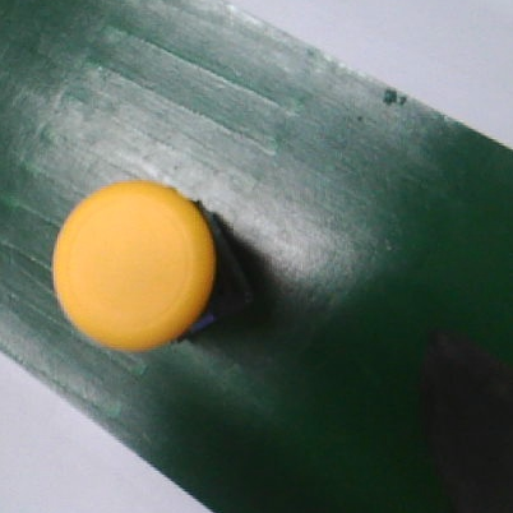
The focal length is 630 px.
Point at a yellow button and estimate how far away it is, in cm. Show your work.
Position in the image: (133, 255)
Endpoints: (134, 181), (134, 350)
Size in the image = 350 - 181 = 169 px
Physical size ≈ 3.7 cm
Depth = focal length · physical size / size in the image = 630 · 3.7 / 169 = 13.8 cm
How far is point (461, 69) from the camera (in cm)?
27.2
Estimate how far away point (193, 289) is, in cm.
13.5
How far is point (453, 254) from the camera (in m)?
0.198
